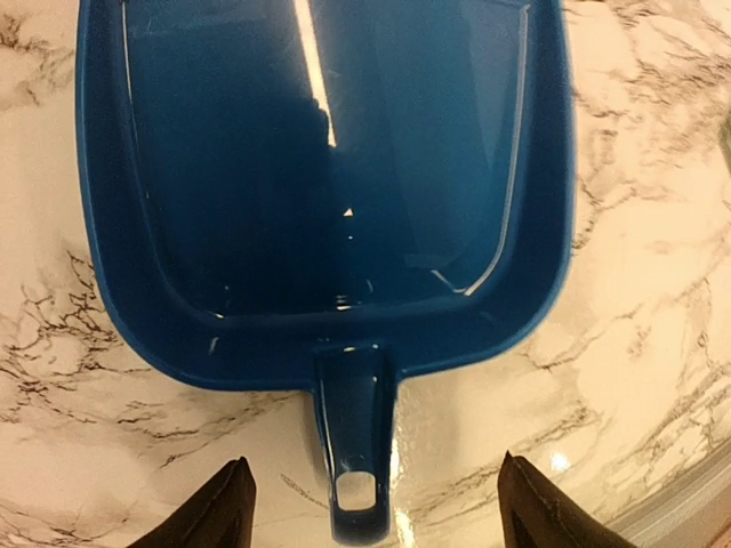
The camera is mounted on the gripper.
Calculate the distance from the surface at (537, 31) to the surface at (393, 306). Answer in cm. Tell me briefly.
About 9.3 cm.
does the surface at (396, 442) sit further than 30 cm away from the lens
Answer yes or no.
no
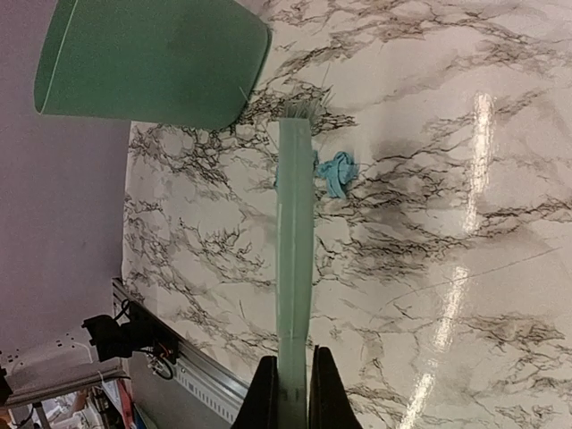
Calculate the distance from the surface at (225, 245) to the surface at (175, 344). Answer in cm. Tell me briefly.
About 26.5 cm.
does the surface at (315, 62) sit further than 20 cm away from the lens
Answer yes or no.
yes
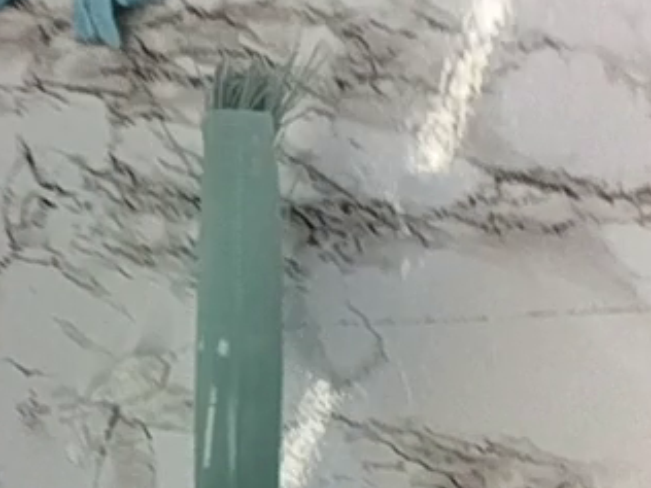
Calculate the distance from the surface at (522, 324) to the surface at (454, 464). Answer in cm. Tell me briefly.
About 5.7 cm.
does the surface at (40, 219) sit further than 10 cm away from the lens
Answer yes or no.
yes
